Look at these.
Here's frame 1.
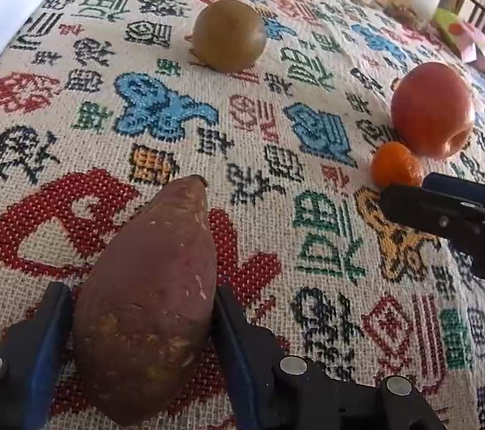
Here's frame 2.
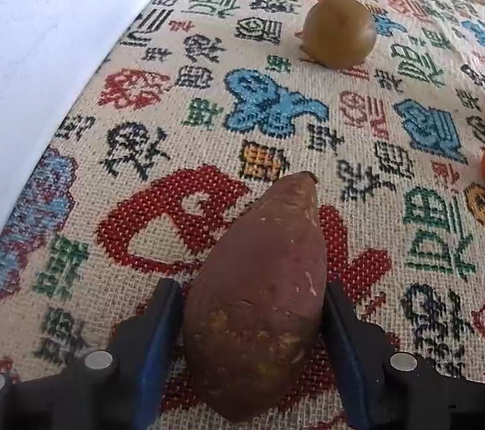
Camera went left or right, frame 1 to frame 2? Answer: left
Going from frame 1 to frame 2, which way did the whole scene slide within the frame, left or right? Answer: right
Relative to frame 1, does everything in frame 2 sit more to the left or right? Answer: right
